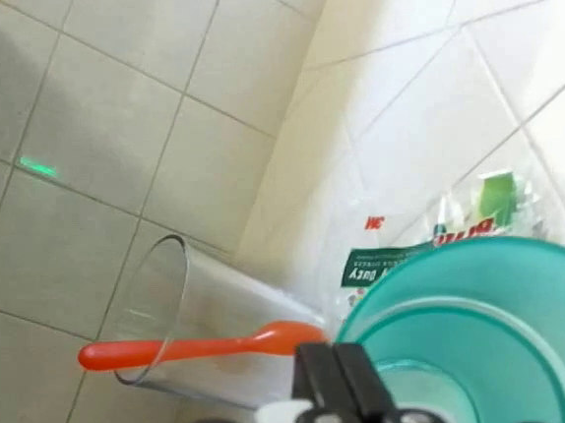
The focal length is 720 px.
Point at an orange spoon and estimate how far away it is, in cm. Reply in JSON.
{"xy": [108, 354], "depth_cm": 41.1}
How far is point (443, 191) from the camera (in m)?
0.425
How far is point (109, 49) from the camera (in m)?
0.568
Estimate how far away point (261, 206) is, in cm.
62.1
